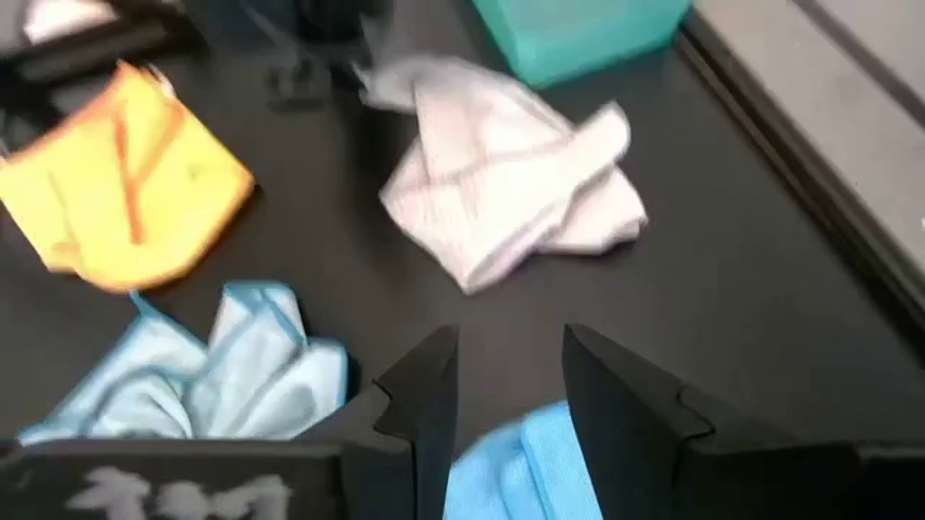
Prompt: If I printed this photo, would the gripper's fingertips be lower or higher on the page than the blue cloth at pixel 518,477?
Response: Higher.

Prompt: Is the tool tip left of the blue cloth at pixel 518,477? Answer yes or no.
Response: Yes.

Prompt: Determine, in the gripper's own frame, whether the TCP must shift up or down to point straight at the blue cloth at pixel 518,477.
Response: Down.

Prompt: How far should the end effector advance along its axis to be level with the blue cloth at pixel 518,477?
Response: Roughly 141 mm.

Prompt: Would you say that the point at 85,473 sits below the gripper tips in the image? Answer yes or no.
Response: Yes.

